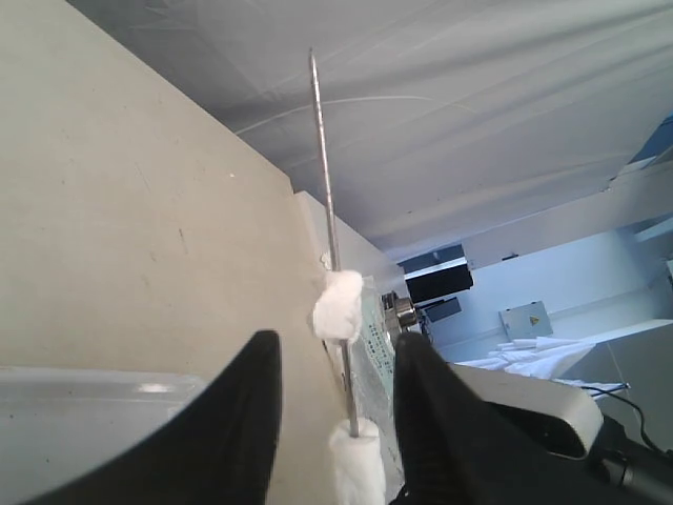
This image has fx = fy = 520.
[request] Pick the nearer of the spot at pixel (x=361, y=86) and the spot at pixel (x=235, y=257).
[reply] spot at pixel (x=235, y=257)
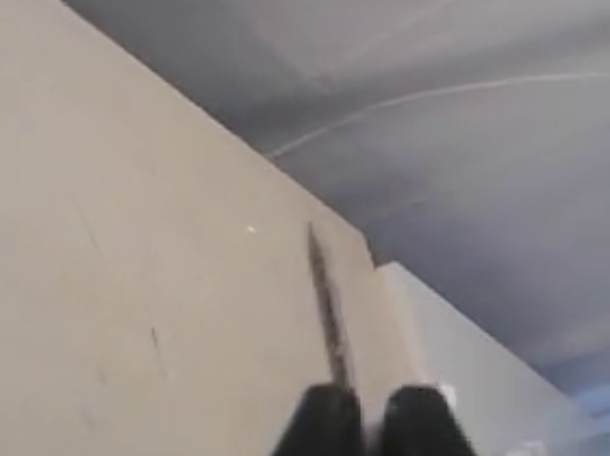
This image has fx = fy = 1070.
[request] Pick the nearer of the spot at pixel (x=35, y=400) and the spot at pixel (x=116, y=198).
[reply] spot at pixel (x=35, y=400)
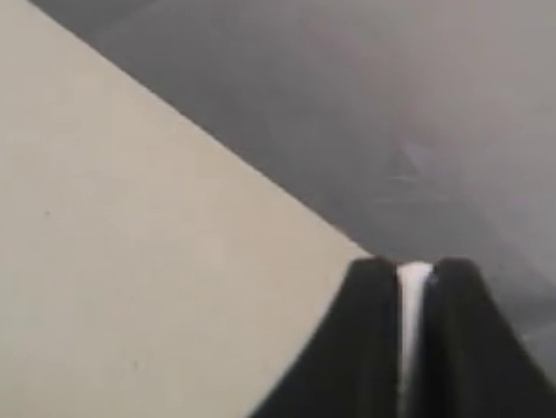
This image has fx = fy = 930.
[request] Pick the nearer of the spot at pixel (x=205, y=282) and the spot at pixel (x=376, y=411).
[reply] spot at pixel (x=376, y=411)
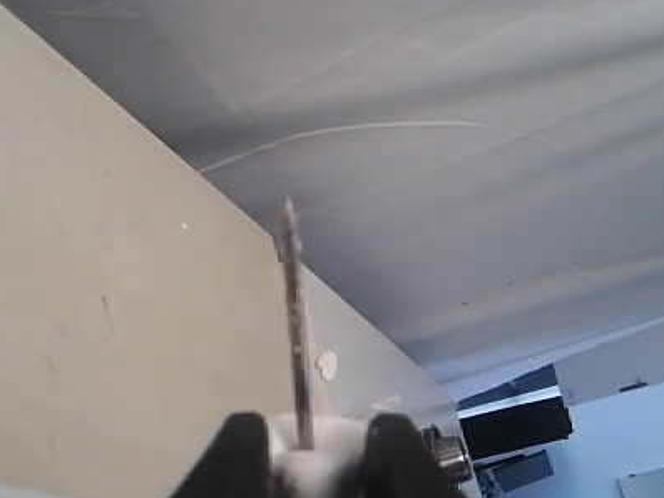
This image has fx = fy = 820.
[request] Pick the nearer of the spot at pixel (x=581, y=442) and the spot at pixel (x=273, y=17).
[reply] spot at pixel (x=273, y=17)
